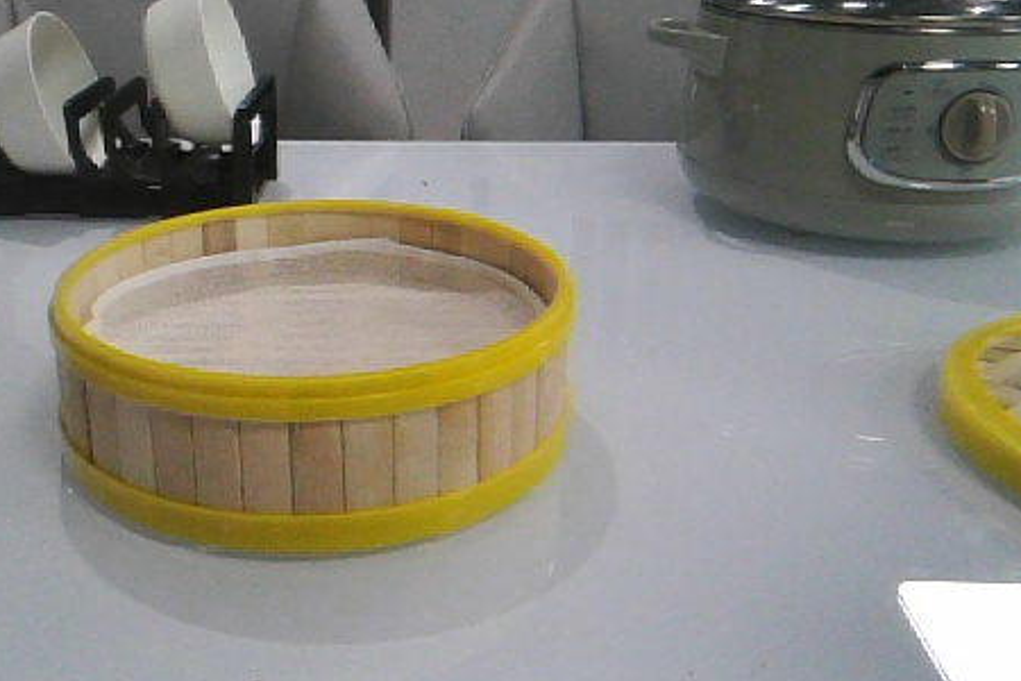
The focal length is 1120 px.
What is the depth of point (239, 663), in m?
0.356
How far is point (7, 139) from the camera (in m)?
0.743
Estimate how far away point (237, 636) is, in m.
0.367
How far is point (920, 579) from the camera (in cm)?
39.1
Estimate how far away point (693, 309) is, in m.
0.620
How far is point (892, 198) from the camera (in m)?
0.656
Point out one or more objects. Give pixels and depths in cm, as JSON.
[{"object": "bamboo steamer lid yellow rim", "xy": [974, 423], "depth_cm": 45.5}, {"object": "grey electric cooking pot", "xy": [897, 89], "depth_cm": 63.1}, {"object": "white steamer liner cloth", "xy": [273, 309], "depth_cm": 54.3}]
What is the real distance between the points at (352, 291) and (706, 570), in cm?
23.8
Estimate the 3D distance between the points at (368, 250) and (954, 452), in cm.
28.6
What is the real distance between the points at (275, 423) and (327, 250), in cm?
21.1
